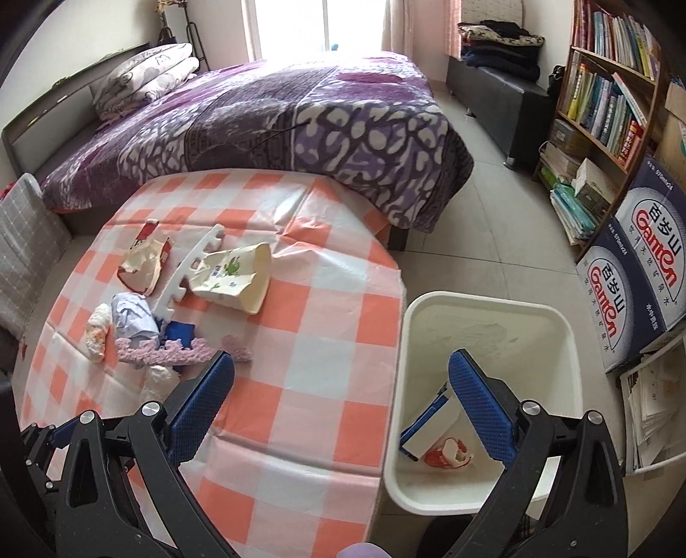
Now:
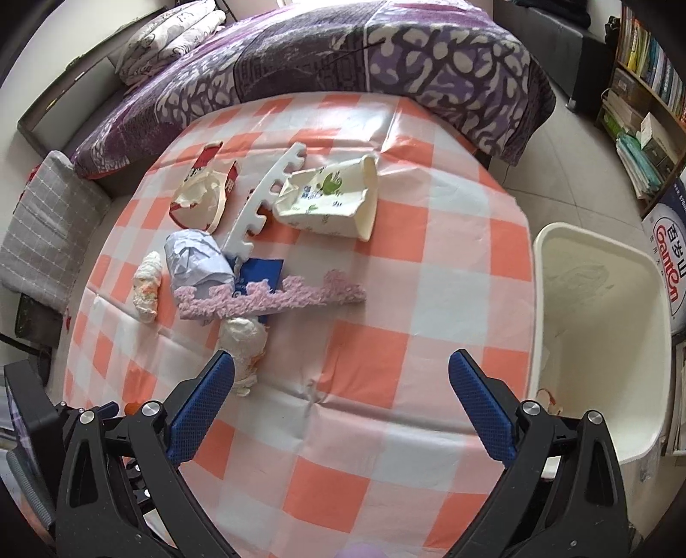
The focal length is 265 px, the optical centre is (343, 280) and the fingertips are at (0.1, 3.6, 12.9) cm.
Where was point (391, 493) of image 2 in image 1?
[274, 513]
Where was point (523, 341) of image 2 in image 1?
[382, 396]
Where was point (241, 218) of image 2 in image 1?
[167, 288]
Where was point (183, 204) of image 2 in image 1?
[127, 269]
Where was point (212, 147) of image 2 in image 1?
[152, 223]
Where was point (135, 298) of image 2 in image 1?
[87, 340]
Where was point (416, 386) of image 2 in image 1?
[286, 428]
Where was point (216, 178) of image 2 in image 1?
[154, 249]
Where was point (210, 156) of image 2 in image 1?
[151, 229]
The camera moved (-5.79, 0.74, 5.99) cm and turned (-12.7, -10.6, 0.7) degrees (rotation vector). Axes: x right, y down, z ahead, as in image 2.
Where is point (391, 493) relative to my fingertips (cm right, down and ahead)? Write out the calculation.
Match in image 1: (274, 513)
Lens distortion: too large to triangulate
Depth: about 13.9 cm
Right of the camera: about 3.4 cm
Down from the camera: about 15.0 cm
Offset = (right, down, depth) - fingertips = (3.4, 15.0, 13.9) - (0.1, 3.6, 12.9) = (3.3, 11.4, 1.0) cm
Between the fingers? no
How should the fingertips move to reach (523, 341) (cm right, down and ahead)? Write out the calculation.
Match in image 1: (382, 396)
Lens distortion: too large to triangulate
Depth: about 16.0 cm
Right of the camera: about 13.4 cm
Down from the camera: about 4.5 cm
Offset = (right, down, depth) - fingertips = (13.4, 4.5, 16.0) - (0.1, 3.6, 12.9) = (13.3, 0.9, 3.1) cm
Between the fingers? no
